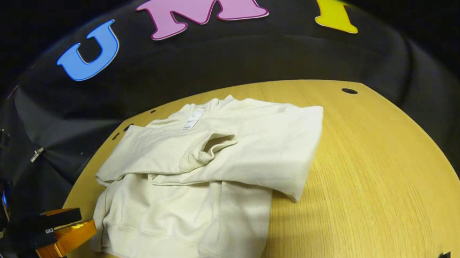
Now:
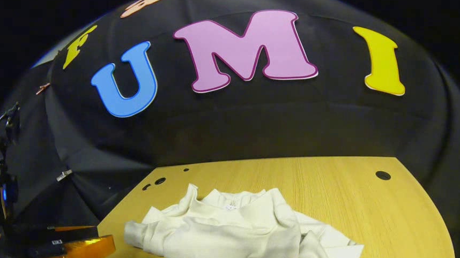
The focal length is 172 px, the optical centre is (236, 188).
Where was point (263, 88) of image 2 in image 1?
[218, 27]
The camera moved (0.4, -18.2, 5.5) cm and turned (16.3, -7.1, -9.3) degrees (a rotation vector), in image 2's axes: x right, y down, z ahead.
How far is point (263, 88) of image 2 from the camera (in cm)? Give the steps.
Same point in image 1: (218, 27)
Lens distortion: too large to triangulate
Estimated depth ≈ 40.1 cm
